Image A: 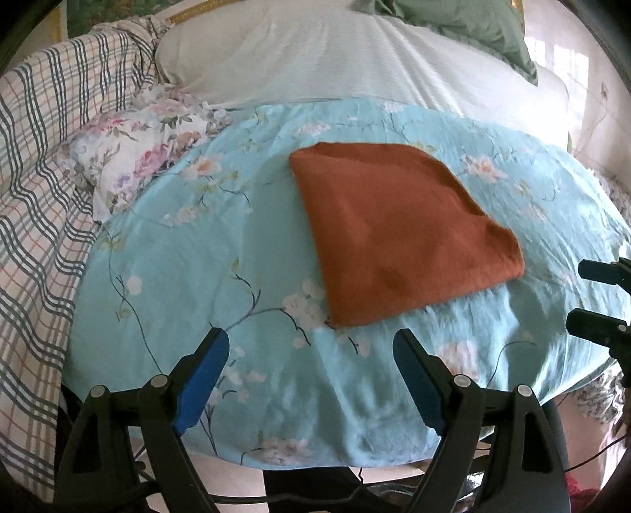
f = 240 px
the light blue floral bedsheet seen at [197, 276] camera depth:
24.6 centimeters
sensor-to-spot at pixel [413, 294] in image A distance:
18.4 centimeters
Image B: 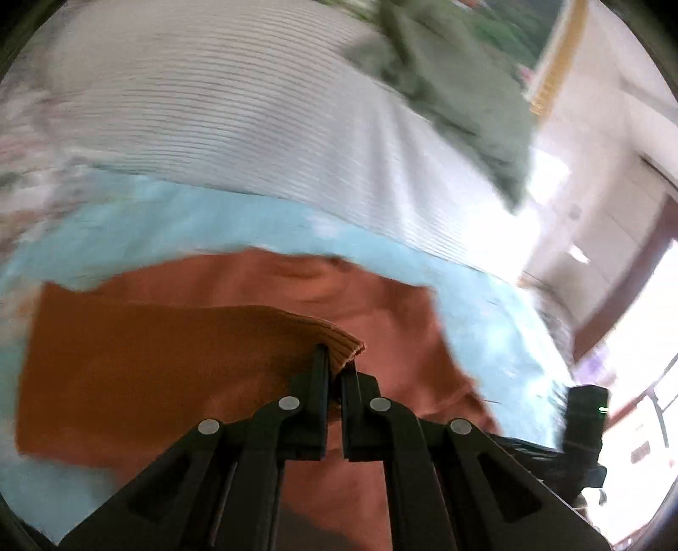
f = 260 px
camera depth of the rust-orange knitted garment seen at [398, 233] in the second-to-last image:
22.4 centimeters
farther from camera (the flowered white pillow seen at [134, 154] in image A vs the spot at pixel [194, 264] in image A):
the flowered white pillow seen at [134, 154] in image A
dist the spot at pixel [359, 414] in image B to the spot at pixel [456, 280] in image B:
55.8 centimeters
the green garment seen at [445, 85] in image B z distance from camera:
33.7 centimeters
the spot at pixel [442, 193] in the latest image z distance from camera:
52.9 centimeters
